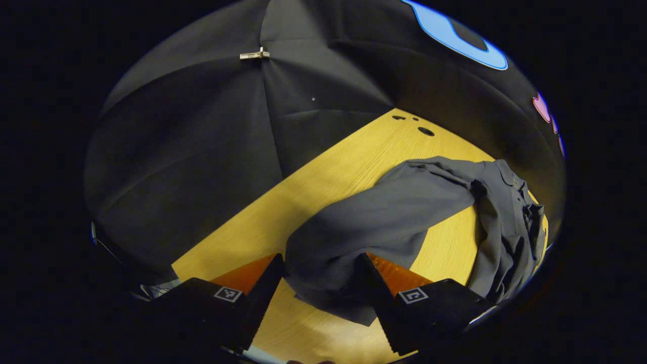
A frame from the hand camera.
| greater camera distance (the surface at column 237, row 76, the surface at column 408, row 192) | the surface at column 237, row 76 |
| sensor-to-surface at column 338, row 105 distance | 52.7 centimeters |
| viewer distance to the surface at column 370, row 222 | 16.3 centimeters |
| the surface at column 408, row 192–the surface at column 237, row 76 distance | 57.0 centimeters |
